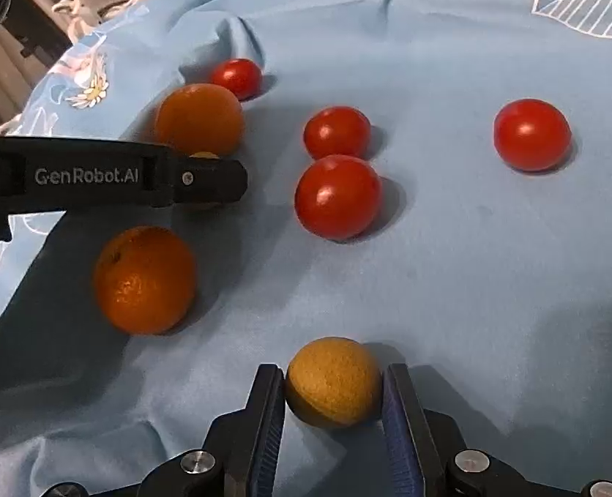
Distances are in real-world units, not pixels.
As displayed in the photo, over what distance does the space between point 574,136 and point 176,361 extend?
18.1 centimetres

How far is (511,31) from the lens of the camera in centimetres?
19.9

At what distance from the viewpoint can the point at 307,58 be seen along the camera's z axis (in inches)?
10.31

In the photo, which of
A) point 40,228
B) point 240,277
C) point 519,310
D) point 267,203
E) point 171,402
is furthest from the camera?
point 40,228

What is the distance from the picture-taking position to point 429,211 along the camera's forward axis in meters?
0.162

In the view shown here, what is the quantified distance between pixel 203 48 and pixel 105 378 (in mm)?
203

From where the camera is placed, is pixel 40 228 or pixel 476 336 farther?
pixel 40 228

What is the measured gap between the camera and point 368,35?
0.795 ft

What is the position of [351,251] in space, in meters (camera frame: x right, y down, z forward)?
(0.016, 0.001, 0.164)

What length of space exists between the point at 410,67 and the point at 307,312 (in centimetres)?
14.7

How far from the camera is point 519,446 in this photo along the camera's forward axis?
0.100 metres

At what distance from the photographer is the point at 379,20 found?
236 mm

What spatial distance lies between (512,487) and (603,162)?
13.8 cm

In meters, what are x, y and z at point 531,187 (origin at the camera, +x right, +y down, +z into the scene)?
(0.083, -0.023, 0.152)

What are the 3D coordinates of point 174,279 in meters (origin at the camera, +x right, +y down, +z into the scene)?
(-0.047, 0.011, 0.157)

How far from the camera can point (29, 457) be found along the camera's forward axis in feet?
0.367

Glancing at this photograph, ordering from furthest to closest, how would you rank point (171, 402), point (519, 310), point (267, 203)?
point (267, 203), point (171, 402), point (519, 310)

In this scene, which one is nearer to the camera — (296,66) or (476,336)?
(476,336)

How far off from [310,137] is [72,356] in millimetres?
141

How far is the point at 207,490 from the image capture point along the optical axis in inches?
2.88

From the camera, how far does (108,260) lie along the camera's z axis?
157 millimetres

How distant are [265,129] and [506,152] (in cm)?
12.8

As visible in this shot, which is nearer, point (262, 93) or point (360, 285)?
point (360, 285)
